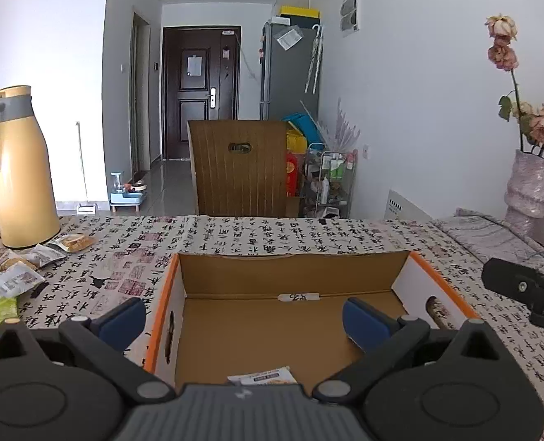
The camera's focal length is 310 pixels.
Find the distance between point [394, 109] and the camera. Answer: Close to 5.0 feet.
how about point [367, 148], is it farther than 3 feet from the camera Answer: Yep.
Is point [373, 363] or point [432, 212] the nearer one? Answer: Point [373, 363] is the nearer one.
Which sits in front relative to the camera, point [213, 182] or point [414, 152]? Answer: Point [213, 182].
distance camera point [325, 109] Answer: Looks like 9.0 feet.
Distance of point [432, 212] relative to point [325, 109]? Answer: approx 6.0 feet
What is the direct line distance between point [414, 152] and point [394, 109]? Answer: Close to 1.0 feet.
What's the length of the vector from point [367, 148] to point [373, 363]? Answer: The distance is about 6.5 feet.
